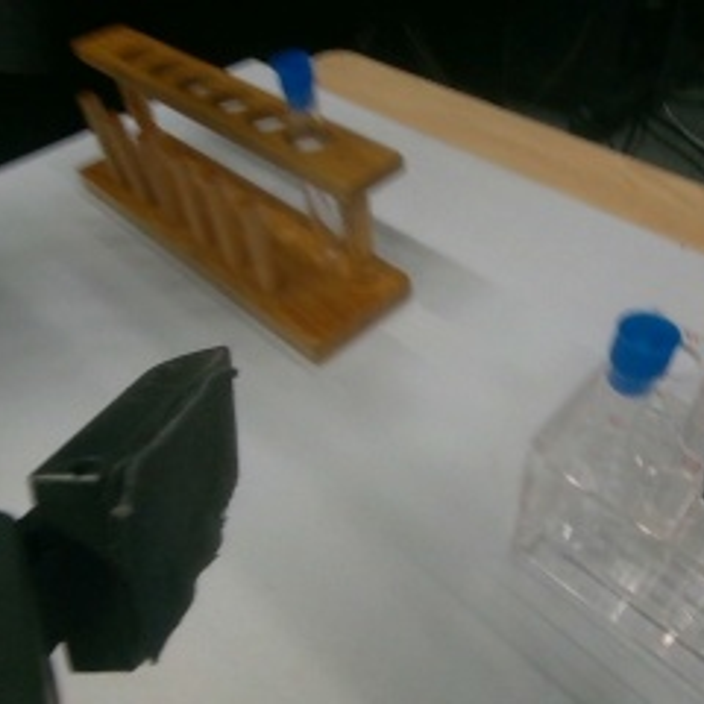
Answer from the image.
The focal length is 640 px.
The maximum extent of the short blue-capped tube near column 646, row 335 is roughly 2.3 centimeters.
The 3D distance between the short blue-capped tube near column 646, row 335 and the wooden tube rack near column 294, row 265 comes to 22.2 centimeters.
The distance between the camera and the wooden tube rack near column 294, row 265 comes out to 34.2 centimeters.
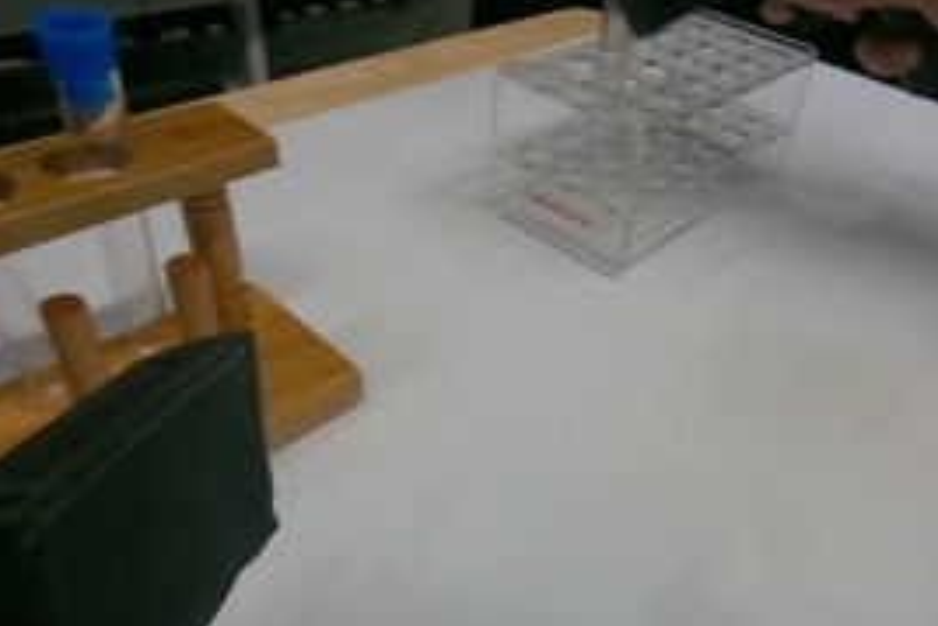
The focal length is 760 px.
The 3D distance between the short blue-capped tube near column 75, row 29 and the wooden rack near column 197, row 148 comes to 4.1 centimeters.
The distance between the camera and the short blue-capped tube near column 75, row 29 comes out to 18.1 centimeters.
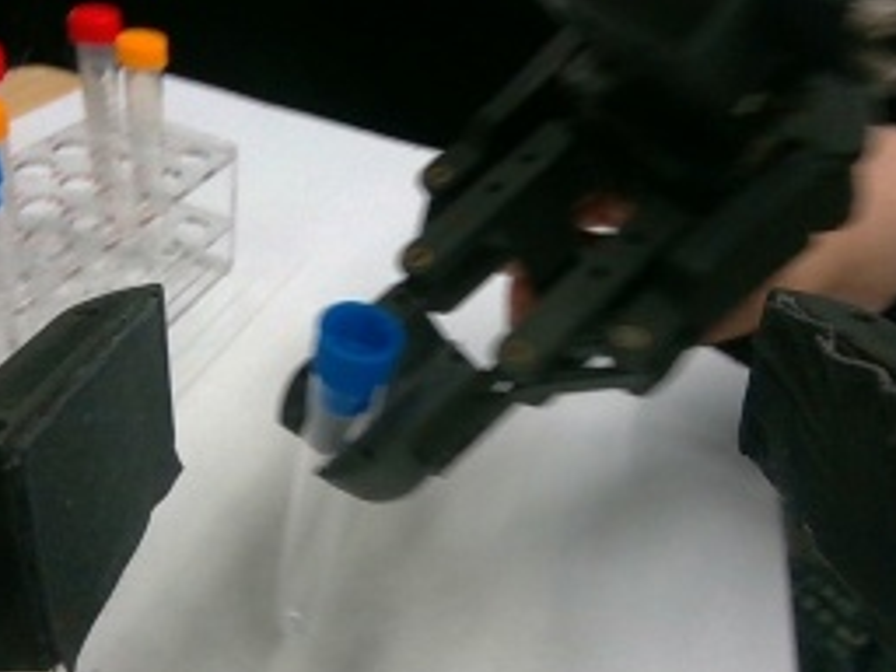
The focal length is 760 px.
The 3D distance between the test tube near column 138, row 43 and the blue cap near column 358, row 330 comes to 23.4 centimeters.
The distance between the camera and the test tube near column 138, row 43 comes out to 33.0 centimeters.
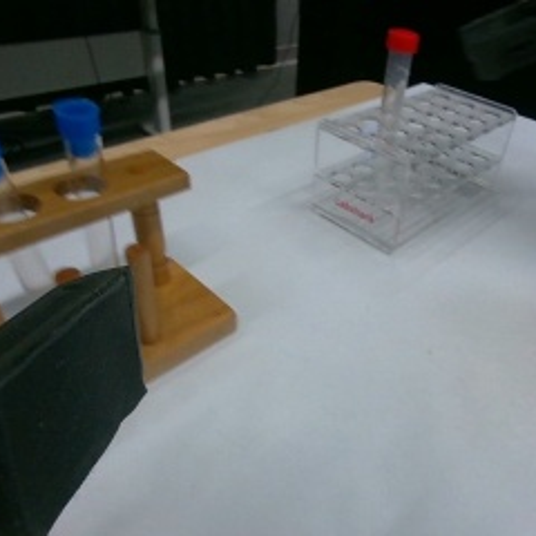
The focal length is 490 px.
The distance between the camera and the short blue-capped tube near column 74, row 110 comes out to 20.1 centimeters.
